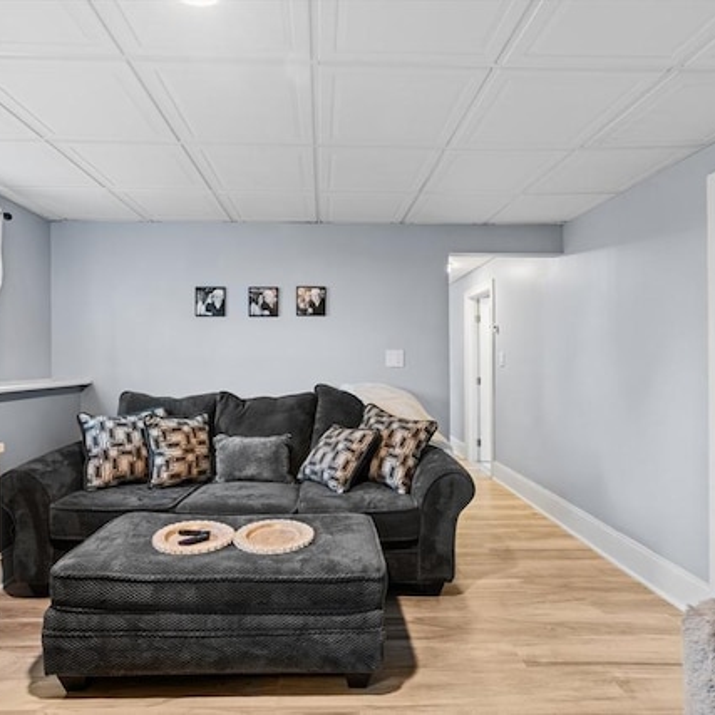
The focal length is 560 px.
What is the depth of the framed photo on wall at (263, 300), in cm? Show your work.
Endpoints: (247, 301), (279, 301)
Physical span ≈ 24.4 cm
Apparent span = 279 − 247 = 32 px
Depth = focal length × physical span / apparent span = 560 × 24.4 / 32 = 427.0 cm
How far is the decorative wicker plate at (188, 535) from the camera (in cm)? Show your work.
Endpoints: (151, 536), (234, 536)
Physical span ≈ 35.4 cm
Apparent span = 234 − 151 = 83 px
Depth = focal length × physical span / apparent span = 560 × 35.4 / 83 = 238.8 cm
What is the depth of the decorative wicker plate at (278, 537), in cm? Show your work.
Endpoints: (232, 537), (314, 536)
Physical span ≈ 35.5 cm
Apparent span = √((314 − 232)² + (537 − 536)²) = 82 px
Depth = focal length × physical span / apparent span = 560 × 35.5 / 82 = 242.4 cm
